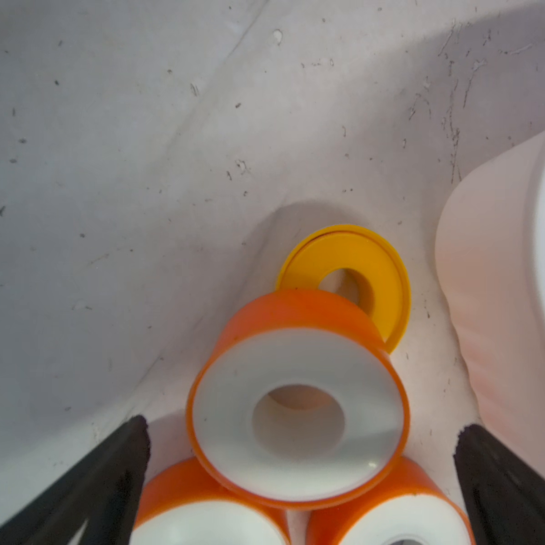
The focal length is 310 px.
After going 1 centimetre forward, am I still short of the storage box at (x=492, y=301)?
Yep
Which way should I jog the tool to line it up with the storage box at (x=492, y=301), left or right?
Right
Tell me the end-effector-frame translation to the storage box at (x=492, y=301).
Right by 62 mm, up by 30 mm and forward by 28 mm
